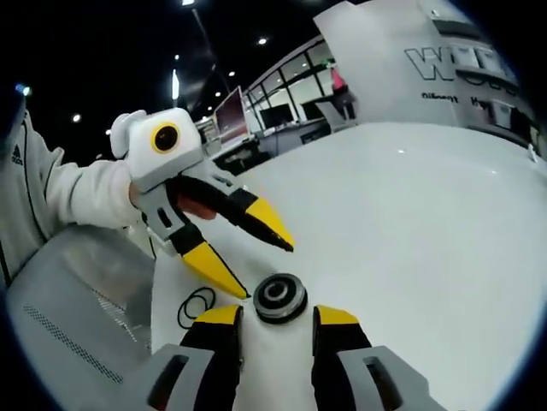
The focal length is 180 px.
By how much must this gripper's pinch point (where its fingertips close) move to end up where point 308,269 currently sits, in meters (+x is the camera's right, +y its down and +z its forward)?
(0.028, -0.012, 0.042)

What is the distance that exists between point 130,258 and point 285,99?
14.316 ft

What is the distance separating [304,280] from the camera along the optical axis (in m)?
0.157

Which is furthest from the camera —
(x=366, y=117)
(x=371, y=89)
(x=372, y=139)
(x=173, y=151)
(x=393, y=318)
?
(x=366, y=117)

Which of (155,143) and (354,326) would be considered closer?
(354,326)

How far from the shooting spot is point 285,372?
89 mm

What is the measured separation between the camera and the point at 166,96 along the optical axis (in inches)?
104.47

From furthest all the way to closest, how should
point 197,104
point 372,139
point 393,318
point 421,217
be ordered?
1. point 197,104
2. point 372,139
3. point 421,217
4. point 393,318

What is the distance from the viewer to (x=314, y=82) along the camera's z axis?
8.757ft

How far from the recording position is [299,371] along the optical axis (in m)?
0.087

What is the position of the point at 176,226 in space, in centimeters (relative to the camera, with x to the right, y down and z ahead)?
(-7.8, 0.7, 12.6)

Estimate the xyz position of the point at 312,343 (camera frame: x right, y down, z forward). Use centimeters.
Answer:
(2.5, 8.7, 10.2)

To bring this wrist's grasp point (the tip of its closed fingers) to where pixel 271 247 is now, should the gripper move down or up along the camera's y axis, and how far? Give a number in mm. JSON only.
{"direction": "up", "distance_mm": 25}

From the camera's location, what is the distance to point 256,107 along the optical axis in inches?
171.86

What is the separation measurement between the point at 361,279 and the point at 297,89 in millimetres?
4056

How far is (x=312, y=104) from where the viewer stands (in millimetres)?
2880

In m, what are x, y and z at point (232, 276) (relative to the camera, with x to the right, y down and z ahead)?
(-0.030, 0.041, 0.118)

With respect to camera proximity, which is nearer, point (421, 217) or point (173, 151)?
point (173, 151)

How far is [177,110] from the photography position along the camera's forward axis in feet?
0.390

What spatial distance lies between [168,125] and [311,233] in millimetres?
189

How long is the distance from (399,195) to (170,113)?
28.5 centimetres

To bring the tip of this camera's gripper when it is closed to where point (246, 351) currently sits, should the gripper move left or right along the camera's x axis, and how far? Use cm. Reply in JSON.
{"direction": "left", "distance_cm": 2.7}

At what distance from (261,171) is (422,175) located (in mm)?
466

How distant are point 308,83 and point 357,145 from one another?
3.351 meters

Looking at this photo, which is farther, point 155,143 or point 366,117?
point 366,117

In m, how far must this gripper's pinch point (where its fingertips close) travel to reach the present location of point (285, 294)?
0.006

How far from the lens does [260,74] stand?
10.667 ft
